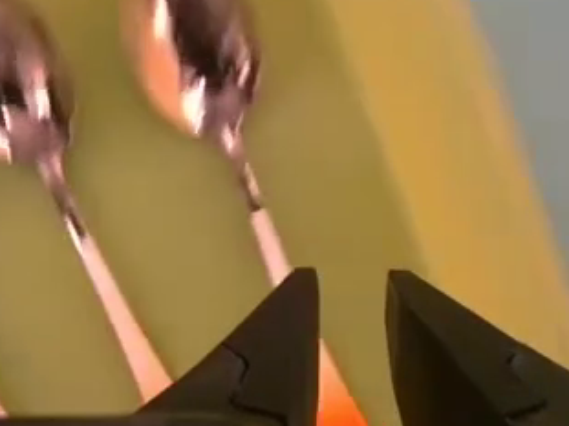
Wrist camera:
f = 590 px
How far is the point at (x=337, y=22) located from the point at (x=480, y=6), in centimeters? 4.5
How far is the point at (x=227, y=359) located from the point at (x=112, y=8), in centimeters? 12.2
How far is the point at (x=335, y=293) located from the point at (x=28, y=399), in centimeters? 9.3
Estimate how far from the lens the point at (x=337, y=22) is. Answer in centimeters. 16.9
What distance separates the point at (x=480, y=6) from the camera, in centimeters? 17.5
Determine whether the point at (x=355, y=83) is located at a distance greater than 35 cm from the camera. No
